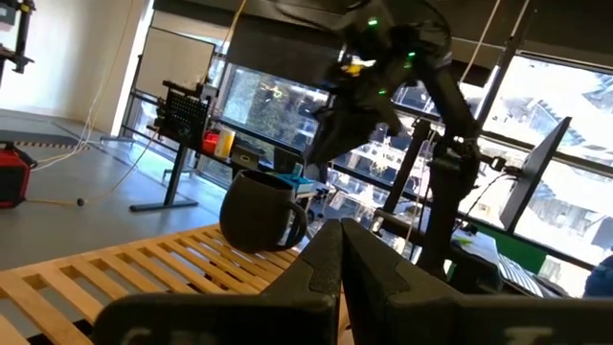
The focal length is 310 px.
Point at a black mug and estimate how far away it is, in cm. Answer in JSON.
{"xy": [259, 205], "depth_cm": 43.5}
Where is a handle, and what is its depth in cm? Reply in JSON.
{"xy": [290, 202], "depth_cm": 44.5}
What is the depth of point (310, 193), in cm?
243.0
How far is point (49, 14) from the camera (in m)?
3.707
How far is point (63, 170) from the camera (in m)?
3.023
